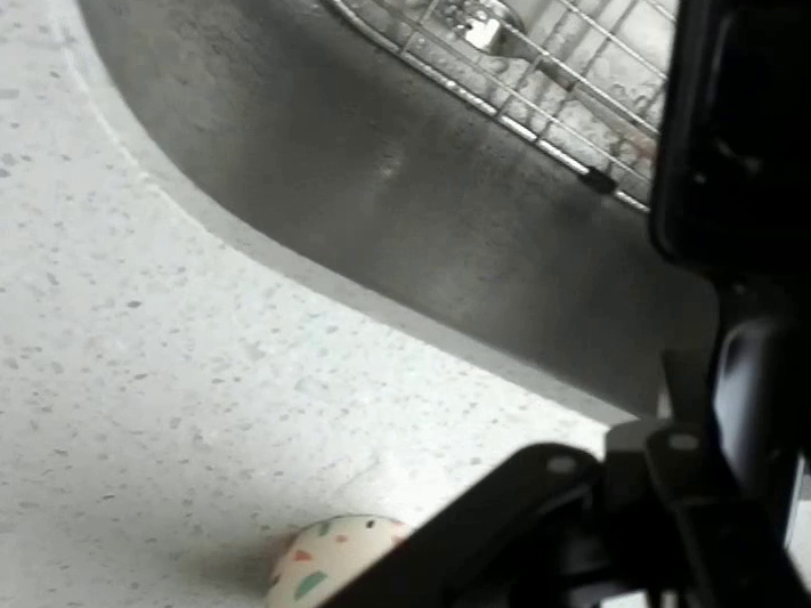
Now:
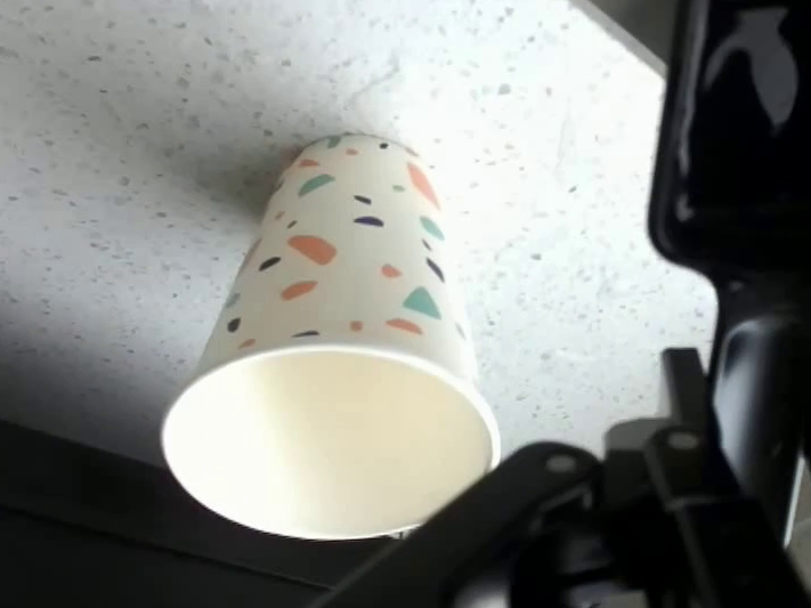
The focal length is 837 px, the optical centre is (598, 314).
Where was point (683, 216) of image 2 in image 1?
moved
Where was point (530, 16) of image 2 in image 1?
[492, 405]
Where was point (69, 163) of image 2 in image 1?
[83, 580]
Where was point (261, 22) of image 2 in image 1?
[256, 447]
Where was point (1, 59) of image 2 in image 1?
[25, 511]
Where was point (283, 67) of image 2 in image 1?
[276, 477]
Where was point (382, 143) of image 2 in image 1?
[369, 519]
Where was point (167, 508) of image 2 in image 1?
out of view
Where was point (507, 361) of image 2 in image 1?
out of view
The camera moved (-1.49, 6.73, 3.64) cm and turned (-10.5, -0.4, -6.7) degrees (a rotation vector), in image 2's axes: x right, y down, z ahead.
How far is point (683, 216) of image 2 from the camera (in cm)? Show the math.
Match in image 1: it moved, so can't triangulate
Estimated depth ≈ 13.6 cm
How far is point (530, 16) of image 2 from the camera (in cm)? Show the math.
Match in image 1: (492, 405)
Lens distortion: small
Without the rotation = (492, 405) rotated by (10.5, 0.4, 6.7) degrees = (497, 239)
Disparity in y = 239 − 16 = 223 px
Pixels from centre = 239 − 314 = -75 px
Depth = (focal length × move down − pixels from centre × move ahead) ÷ disparity = (837 × 6.73 − (-75) × 3.64) ÷ 223 = (5633.01 − (-273)) ÷ 223 = 5906.01 ÷ 223 = 26.5 cm
